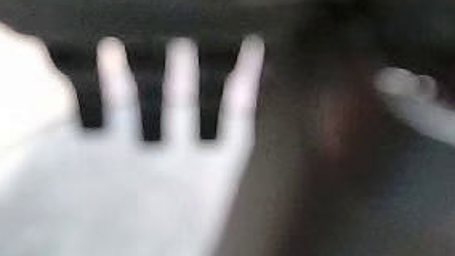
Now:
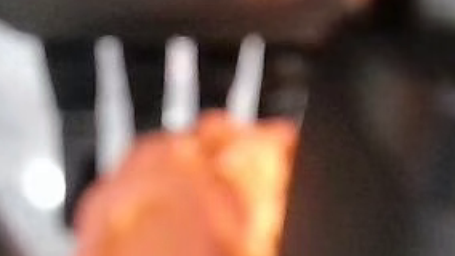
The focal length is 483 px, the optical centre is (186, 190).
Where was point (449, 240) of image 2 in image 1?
on the gripper
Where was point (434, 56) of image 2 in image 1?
on the gripper
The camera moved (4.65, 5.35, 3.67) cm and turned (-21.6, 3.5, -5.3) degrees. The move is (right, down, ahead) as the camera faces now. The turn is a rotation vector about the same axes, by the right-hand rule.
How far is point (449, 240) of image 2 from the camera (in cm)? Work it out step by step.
In image 1: it moves with the camera, so can't triangulate
Depth ≈ 4.9 cm
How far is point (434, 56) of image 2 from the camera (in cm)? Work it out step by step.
In image 1: it moves with the camera, so can't triangulate
Depth ≈ 4.9 cm
